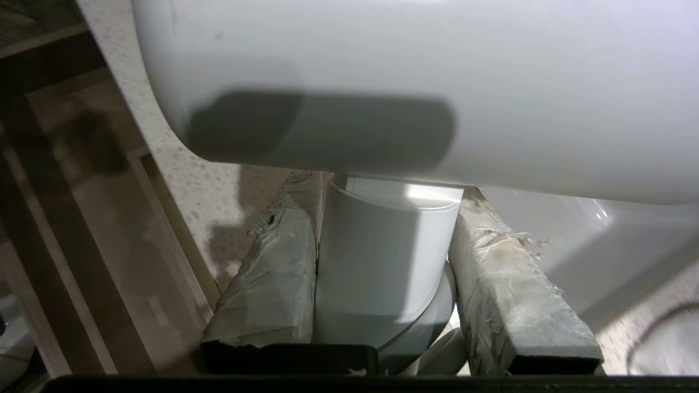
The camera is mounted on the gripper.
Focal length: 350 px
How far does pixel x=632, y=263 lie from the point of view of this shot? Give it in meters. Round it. I'd estimate 0.45 meters.
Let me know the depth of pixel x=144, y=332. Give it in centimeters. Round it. I'd estimate 70 centimeters.
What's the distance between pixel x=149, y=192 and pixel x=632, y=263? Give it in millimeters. They're about 843 millimeters apart.
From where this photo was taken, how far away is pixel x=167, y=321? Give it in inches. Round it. Close to 28 inches.
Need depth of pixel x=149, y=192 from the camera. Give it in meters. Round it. Approximately 0.74 meters.
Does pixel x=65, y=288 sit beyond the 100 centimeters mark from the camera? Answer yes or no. no
